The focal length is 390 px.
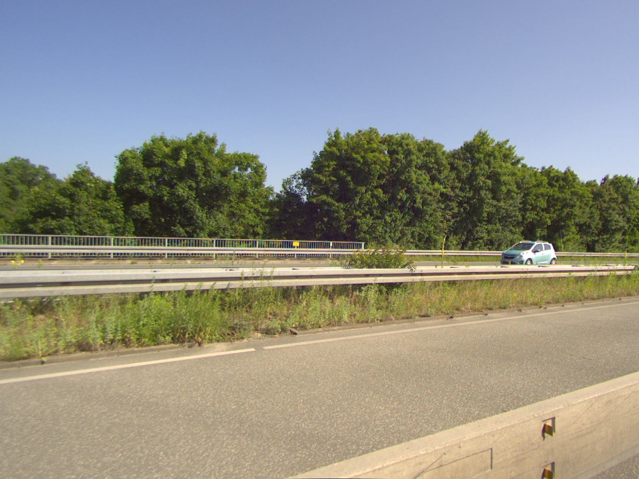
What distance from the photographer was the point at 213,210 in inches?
924

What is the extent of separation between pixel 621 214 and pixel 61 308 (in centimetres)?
5491

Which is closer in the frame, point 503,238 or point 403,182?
point 403,182

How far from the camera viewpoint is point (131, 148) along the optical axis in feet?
74.9

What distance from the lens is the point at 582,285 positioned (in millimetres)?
10827

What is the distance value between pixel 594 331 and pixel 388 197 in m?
28.4

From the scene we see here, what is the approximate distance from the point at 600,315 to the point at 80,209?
21747mm

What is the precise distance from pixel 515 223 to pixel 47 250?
37244 millimetres

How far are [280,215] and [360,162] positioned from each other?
7.93 m

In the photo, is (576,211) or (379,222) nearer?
(379,222)

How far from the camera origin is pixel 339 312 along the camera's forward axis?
7377mm

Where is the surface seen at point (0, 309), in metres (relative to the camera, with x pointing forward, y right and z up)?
(6.19, -4.82, -1.03)

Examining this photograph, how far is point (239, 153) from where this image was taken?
89.9 ft

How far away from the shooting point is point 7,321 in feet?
18.6

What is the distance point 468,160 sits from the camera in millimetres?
34945

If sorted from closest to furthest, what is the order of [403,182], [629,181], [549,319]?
[549,319] → [403,182] → [629,181]

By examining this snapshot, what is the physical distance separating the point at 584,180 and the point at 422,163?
32049 mm

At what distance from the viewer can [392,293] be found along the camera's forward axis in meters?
9.39

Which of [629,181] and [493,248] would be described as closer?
[493,248]

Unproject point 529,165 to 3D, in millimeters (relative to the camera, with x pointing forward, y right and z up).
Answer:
(39748, 21765, 7404)

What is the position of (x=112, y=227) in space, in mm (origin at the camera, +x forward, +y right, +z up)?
(21834, -11172, 615)

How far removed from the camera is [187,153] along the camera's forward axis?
22.7 meters

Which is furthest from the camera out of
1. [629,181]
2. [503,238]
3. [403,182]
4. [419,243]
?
[629,181]
